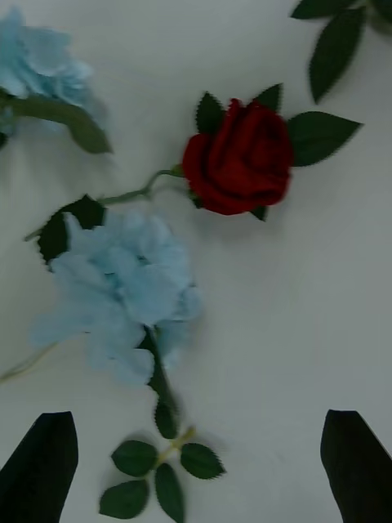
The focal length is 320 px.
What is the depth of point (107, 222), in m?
0.25
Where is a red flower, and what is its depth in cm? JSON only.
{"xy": [252, 157], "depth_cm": 22.9}
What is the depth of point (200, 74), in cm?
31.8
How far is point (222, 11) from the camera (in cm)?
31.3
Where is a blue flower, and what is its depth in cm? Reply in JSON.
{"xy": [118, 280], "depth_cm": 22.2}
